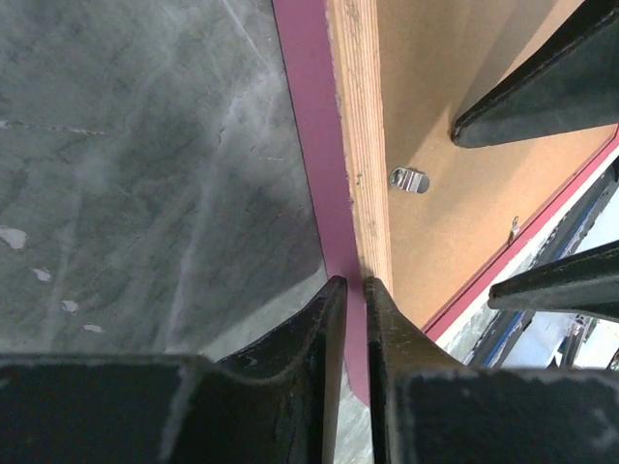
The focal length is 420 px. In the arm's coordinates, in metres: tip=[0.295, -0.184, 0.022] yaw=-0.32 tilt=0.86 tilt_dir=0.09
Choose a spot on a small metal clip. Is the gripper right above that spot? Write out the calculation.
Small metal clip: at (408, 179)
Where the gripper would land: (325, 264)
Error right in the picture ≈ 0.032 m
Error up in the picture ≈ 0.028 m
Picture right, in the arm's axes = (cos(yaw), sin(yaw)) = (cos(-0.32), sin(-0.32)) = (0.949, -0.315)
Picture up, in the arm's axes = (-sin(yaw), cos(yaw)) = (0.315, 0.949)
Move = error right × picture right + error up × picture up = 0.032 × (0.949, -0.315) + 0.028 × (0.315, 0.949) = (0.039, 0.016) m
Goal = tip + move = (0.295, -0.184) + (0.039, 0.016) = (0.334, -0.168) m
Length of the move = √(0.039² + 0.016²) = 0.042 m
Lined up (within 0.02 m)? 0.042 ≥ 0.02, so no
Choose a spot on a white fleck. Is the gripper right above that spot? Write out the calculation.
White fleck: at (13, 236)
Where the gripper would land: (325, 264)
Error right in the picture ≈ -0.079 m
Error up in the picture ≈ 0.052 m
Picture right, in the arm's axes = (cos(yaw), sin(yaw)) = (cos(-0.32), sin(-0.32)) = (0.949, -0.315)
Picture up, in the arm's axes = (-sin(yaw), cos(yaw)) = (0.315, 0.949)
Move = error right × picture right + error up × picture up = -0.079 × (0.949, -0.315) + 0.052 × (0.315, 0.949) = (-0.059, 0.074) m
Goal = tip + move = (0.295, -0.184) + (-0.059, 0.074) = (0.236, -0.110) m
Length of the move = √((-0.059)² + 0.074²) = 0.095 m
Lined up (within 0.02 m)? 0.095 ≥ 0.02, so no
